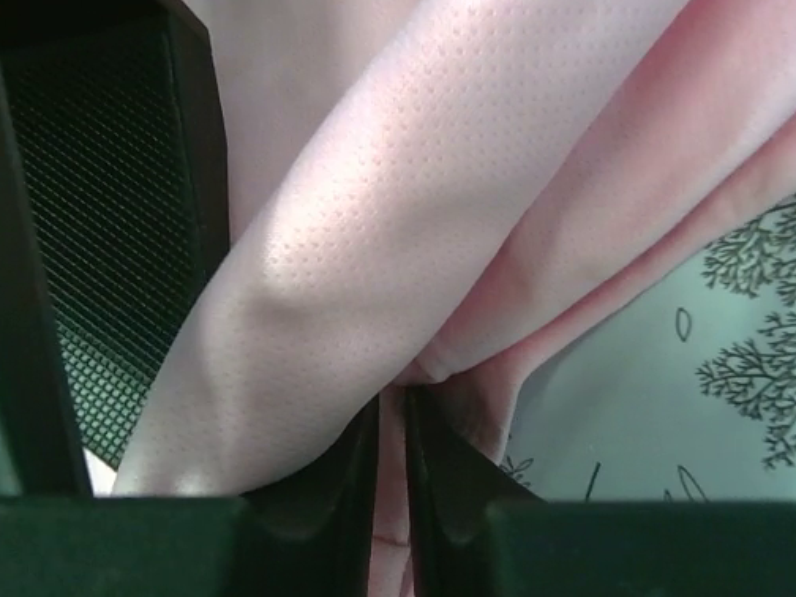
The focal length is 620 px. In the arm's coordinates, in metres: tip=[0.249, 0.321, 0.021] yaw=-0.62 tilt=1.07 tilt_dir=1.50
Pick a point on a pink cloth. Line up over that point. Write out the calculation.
Pink cloth: at (493, 127)
Spot straight below the gripper: (391, 394)
Gap right in the picture ≈ 0.055 m
Gap up in the picture ≈ 0.047 m
Picture right, in the arm's axes = (cos(yaw), sin(yaw)) = (cos(-0.62), sin(-0.62)) = (0.814, -0.581)
Picture up, in the arm's axes = (-sin(yaw), cos(yaw)) = (0.581, 0.814)
Move = gap right · picture right + gap up · picture up = 0.055 · (0.814, -0.581) + 0.047 · (0.581, 0.814) = (0.072, 0.006) m
New position = tip + move = (0.249, 0.321) + (0.072, 0.006) = (0.321, 0.327) m
Distance to move = √(0.072² + 0.006²) = 0.072 m
Lined up before moving (within 0.02 m)? 0.072 ≥ 0.02, so no
